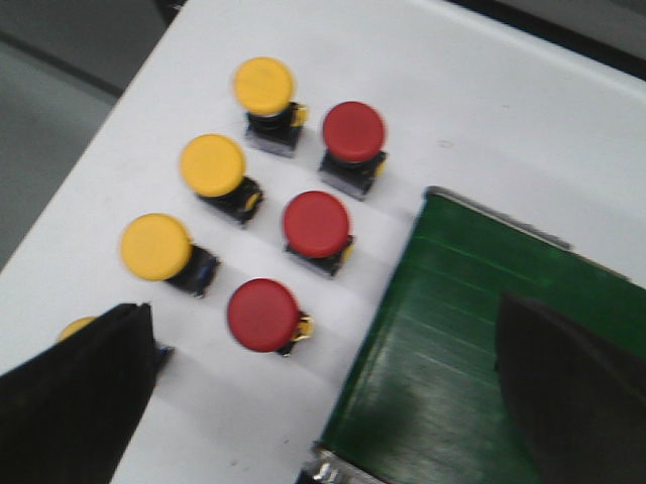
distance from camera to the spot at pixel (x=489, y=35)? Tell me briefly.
0.388 meters or so.
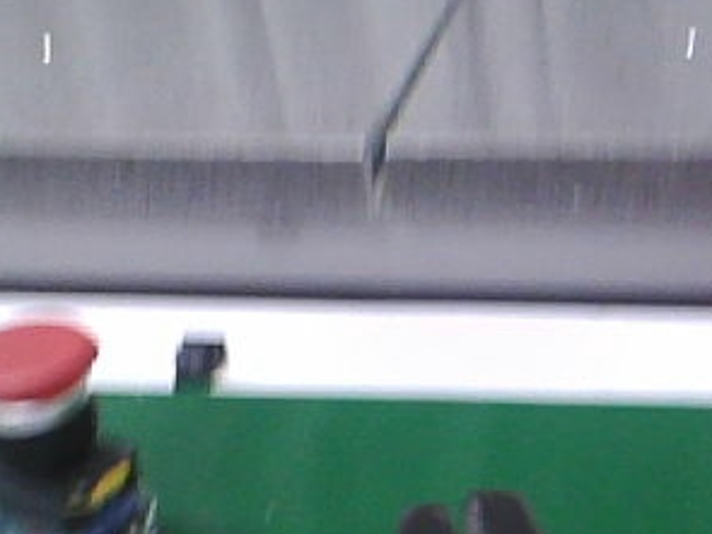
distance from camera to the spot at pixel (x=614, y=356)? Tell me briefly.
0.551 meters or so.
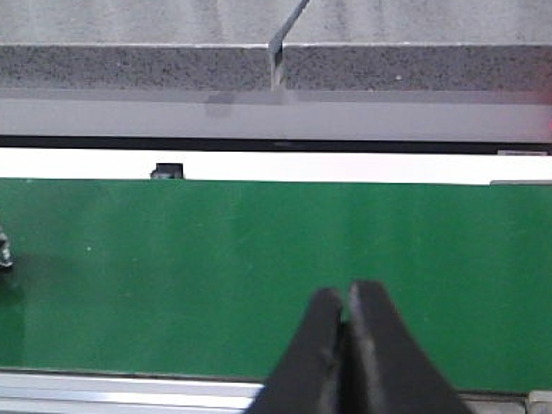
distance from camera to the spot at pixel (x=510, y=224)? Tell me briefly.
0.338 meters or so.
